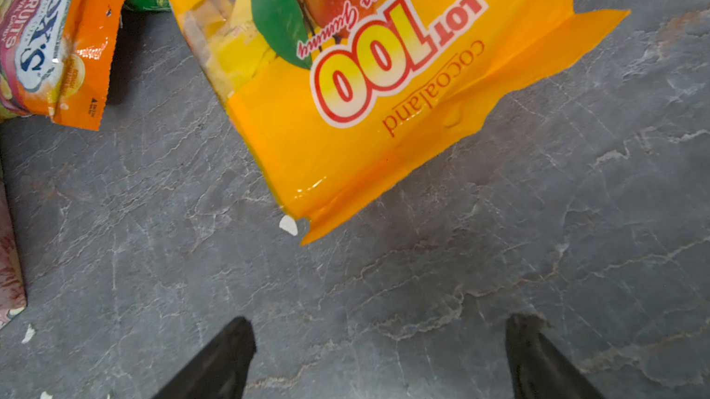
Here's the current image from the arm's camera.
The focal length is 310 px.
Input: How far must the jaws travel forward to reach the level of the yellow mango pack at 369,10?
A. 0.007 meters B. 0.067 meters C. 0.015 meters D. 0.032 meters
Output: B. 0.067 meters
